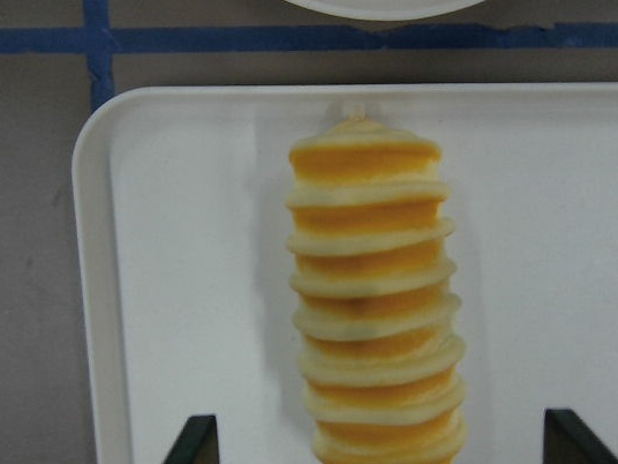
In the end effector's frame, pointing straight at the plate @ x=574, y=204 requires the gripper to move up.
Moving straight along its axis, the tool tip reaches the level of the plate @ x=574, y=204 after 7.5cm.
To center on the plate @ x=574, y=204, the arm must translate right.
